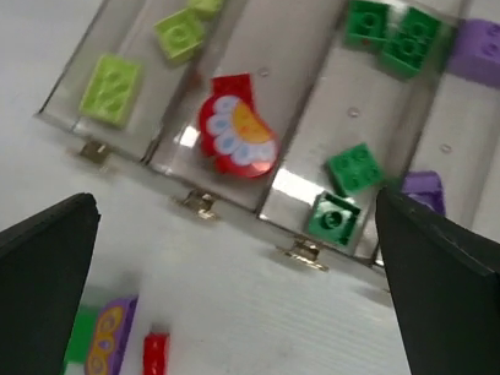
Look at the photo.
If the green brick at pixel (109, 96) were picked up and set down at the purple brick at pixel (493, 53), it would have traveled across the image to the right.
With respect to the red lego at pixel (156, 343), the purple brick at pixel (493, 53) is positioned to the right in the frame.
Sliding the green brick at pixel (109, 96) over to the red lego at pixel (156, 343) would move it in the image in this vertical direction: down.
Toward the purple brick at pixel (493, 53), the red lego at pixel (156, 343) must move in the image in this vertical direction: up.
